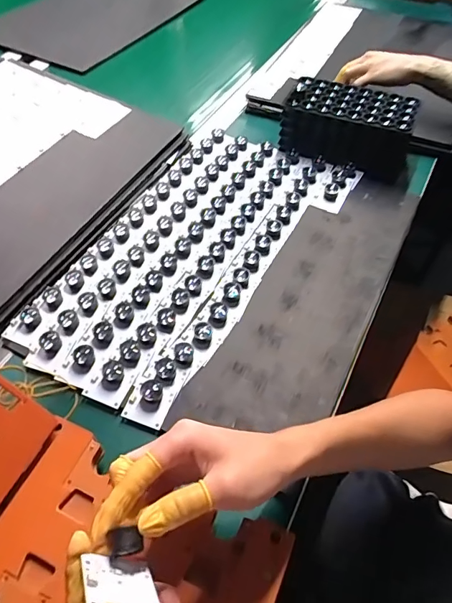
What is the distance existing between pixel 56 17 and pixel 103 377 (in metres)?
1.320

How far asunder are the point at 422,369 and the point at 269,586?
1.945ft

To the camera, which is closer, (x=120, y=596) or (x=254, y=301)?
(x=120, y=596)

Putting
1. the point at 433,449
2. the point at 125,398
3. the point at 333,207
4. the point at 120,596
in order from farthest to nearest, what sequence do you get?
the point at 333,207, the point at 125,398, the point at 433,449, the point at 120,596

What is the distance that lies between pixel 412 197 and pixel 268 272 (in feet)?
0.847

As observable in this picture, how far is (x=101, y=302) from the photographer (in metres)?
0.541

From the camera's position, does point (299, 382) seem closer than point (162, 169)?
Yes

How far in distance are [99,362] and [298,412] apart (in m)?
0.221

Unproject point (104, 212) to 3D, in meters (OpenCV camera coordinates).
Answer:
(-0.168, -0.123, 0.621)

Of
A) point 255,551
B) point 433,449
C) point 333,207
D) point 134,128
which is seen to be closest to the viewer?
point 255,551

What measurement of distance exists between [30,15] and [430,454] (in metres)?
1.578

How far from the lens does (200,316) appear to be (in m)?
0.529

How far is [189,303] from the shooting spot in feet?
1.779

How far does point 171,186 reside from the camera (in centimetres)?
66.7

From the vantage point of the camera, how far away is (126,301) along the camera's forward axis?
540mm

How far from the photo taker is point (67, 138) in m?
0.678

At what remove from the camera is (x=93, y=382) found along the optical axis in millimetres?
477

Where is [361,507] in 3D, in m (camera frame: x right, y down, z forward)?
(0.153, 0.232, 0.506)

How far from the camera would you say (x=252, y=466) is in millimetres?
314

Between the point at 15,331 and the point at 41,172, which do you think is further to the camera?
the point at 41,172

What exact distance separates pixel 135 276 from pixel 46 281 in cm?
10.8

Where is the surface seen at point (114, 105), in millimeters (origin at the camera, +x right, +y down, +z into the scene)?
(-179, -314, 719)

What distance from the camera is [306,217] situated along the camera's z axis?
0.632 meters
